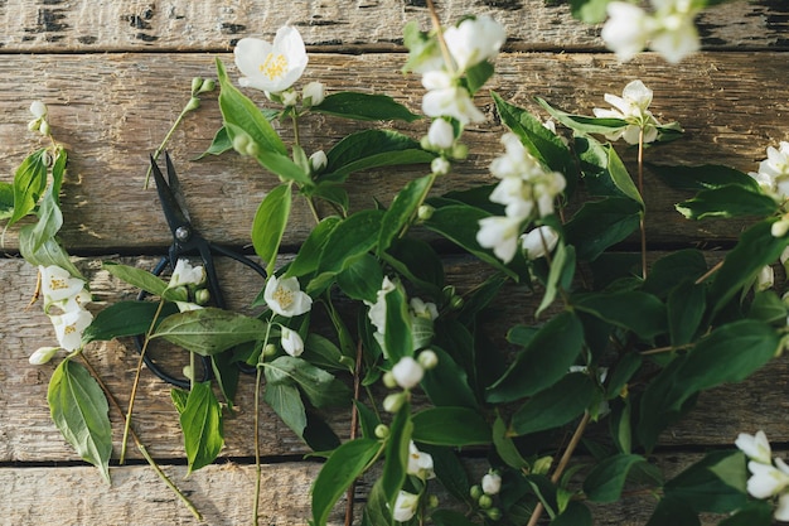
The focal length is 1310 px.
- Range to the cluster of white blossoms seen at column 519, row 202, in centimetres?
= 82.0
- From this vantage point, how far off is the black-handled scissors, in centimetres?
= 98.4
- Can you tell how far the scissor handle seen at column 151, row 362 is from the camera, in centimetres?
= 98.4
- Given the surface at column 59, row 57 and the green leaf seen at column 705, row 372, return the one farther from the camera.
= surface at column 59, row 57
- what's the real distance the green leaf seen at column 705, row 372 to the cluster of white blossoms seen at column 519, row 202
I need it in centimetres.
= 17.3
